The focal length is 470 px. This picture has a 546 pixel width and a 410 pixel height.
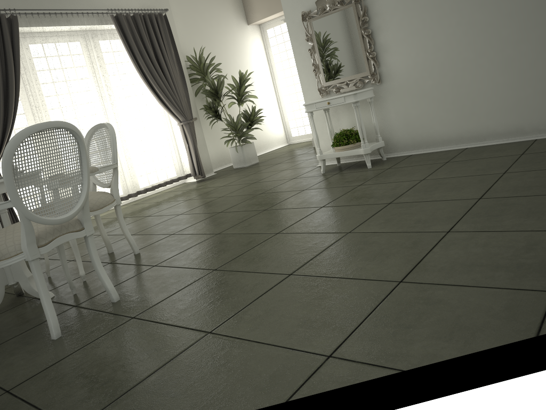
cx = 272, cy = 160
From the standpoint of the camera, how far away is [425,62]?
4778 millimetres

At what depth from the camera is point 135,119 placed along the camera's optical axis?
6642 mm

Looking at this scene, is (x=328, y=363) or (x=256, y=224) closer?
(x=328, y=363)

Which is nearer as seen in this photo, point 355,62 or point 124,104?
point 355,62

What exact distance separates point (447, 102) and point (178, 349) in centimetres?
379

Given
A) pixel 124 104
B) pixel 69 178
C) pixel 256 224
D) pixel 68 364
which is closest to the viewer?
pixel 68 364

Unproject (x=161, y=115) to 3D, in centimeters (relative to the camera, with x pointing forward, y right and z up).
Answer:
(699, -166, 67)

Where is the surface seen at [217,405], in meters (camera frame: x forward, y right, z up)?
(1.48, -0.17, -0.77)

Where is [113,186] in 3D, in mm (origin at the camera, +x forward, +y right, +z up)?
(3620, -1228, -201)

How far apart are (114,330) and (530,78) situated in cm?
397

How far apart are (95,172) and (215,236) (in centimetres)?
100

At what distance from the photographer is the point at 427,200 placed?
3176 mm

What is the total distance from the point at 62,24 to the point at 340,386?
5.98 m

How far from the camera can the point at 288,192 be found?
466 centimetres

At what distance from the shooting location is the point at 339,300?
2009mm

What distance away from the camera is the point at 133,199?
6866mm

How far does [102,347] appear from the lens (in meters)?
2.13

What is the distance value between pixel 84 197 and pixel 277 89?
7.35 m

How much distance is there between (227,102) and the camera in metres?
8.61

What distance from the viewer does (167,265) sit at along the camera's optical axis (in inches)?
124

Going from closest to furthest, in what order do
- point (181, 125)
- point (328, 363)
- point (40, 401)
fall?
point (328, 363)
point (40, 401)
point (181, 125)

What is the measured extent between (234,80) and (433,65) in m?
3.93
